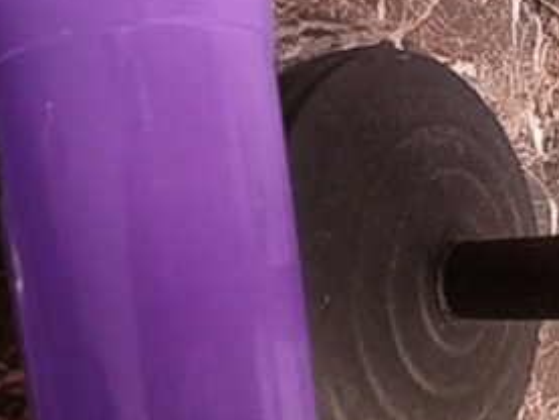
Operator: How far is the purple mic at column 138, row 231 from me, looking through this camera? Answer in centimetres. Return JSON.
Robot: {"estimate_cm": 6.6}
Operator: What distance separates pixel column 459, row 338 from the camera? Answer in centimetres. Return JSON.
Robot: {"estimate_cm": 14.8}
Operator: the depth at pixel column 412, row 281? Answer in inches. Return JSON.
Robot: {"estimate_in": 5.5}
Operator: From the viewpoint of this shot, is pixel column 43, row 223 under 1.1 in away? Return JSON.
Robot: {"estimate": false}
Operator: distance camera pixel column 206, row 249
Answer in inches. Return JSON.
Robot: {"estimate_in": 2.7}
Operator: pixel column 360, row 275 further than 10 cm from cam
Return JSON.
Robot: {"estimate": true}
